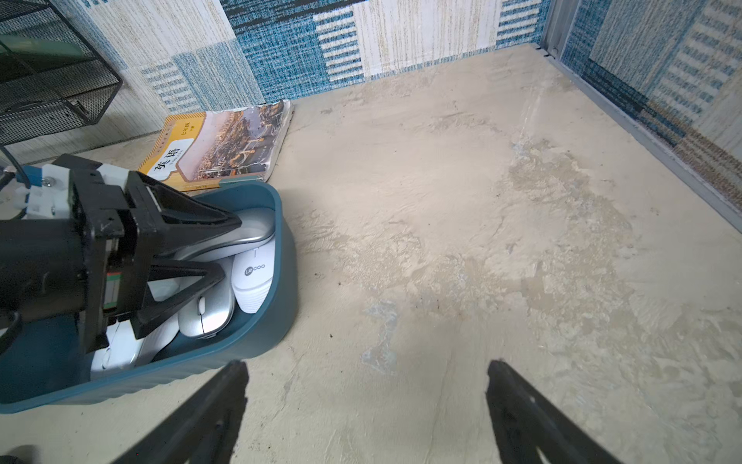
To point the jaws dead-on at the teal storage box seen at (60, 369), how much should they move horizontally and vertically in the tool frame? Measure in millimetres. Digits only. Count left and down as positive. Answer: 286, 129
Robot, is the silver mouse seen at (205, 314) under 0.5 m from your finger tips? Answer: yes
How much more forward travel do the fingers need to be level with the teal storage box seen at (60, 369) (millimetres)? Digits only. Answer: 97
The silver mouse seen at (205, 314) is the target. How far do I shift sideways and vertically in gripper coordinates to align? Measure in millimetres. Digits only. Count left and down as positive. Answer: 158, 93
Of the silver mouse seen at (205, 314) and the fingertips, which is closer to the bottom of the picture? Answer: the fingertips
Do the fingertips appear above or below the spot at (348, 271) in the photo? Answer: below
